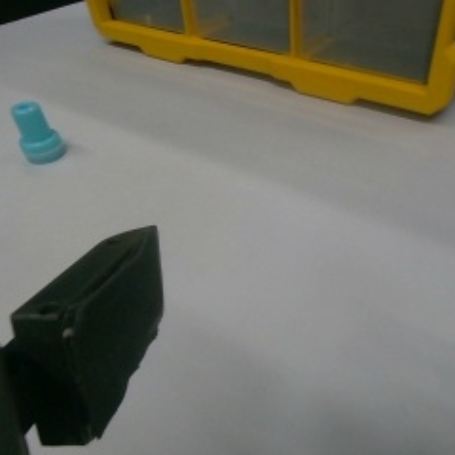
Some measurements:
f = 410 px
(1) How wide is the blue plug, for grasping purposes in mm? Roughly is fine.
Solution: About 22 millimeters.
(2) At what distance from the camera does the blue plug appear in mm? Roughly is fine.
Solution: About 280 millimeters.
